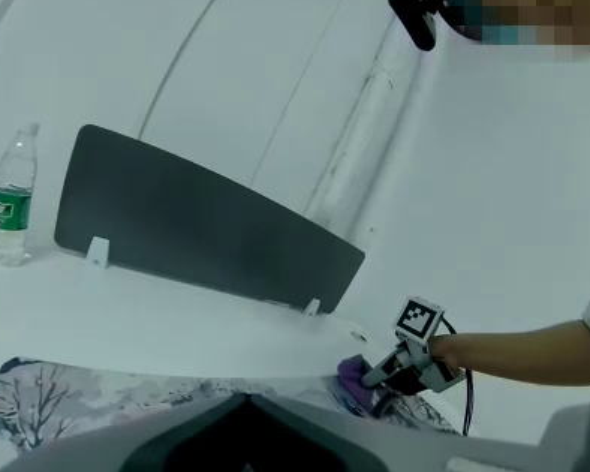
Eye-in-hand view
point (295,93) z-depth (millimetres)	624
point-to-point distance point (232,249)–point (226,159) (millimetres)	240
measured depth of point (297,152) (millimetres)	674
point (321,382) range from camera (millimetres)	351
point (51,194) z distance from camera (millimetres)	330
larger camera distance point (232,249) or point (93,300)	point (232,249)
